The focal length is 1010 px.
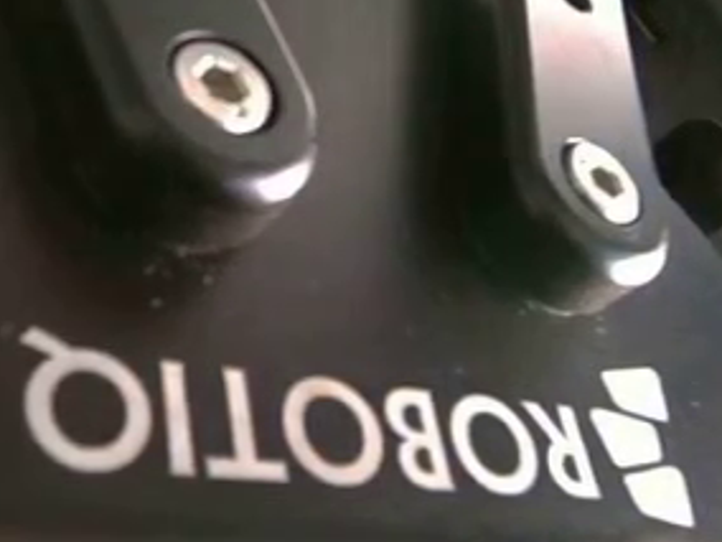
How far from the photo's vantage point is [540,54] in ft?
0.278

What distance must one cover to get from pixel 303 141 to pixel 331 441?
19 mm

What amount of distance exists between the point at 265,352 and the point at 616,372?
0.030 meters

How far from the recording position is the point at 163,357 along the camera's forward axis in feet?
0.197

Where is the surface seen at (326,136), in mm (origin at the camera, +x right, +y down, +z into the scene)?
(-3, -10, 76)

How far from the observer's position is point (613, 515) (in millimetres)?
73

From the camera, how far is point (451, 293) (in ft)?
0.246

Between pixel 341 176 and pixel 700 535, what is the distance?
36 mm

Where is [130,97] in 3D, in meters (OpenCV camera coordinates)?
(-0.014, -0.010, 0.059)

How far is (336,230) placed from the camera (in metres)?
0.072

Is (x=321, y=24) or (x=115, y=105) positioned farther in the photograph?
(x=321, y=24)

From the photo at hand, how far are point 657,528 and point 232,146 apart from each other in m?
0.040

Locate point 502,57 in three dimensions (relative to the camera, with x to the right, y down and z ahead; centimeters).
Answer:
(1.2, -1.8, 8.5)

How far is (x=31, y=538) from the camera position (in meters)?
0.050

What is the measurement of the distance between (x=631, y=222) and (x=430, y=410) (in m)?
0.023

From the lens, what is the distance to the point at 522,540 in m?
0.067

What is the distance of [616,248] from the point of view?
0.251 ft

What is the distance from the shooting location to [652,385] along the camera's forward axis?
82 millimetres

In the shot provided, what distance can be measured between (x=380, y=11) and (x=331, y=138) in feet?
0.056
